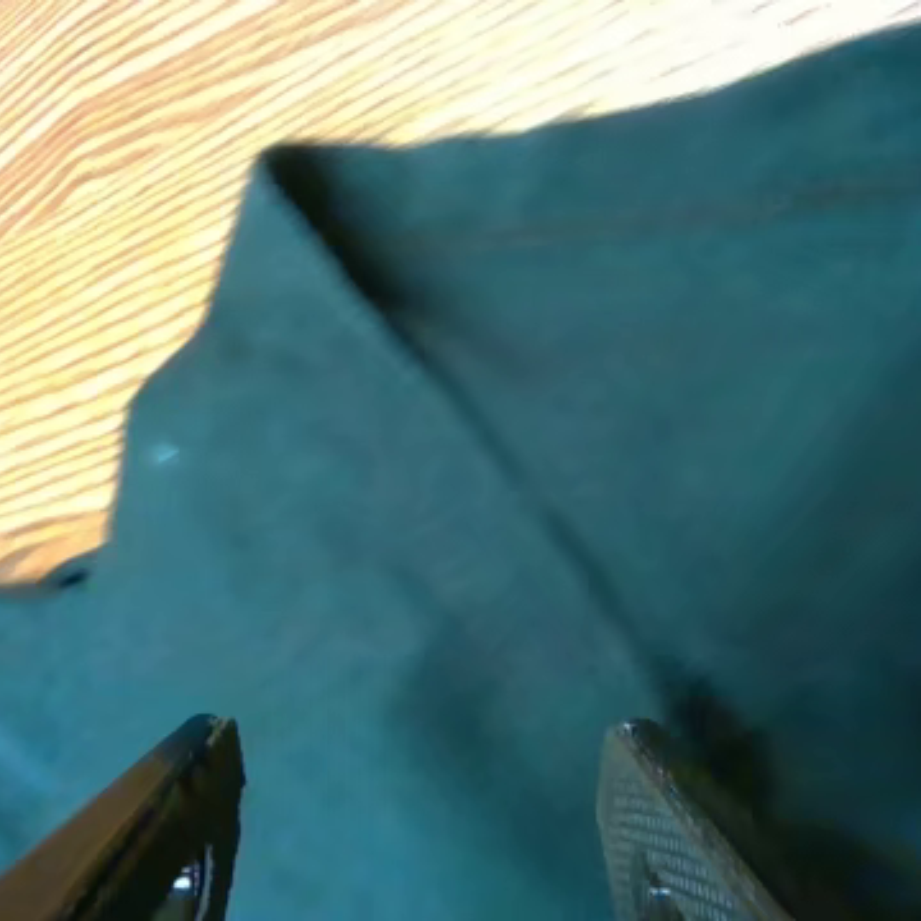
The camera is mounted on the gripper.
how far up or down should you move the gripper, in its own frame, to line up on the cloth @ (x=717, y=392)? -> You'd move 0.03 m up.
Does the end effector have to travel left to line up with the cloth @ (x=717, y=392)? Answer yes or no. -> no
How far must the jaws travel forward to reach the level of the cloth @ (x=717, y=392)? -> Close to 0.05 m.
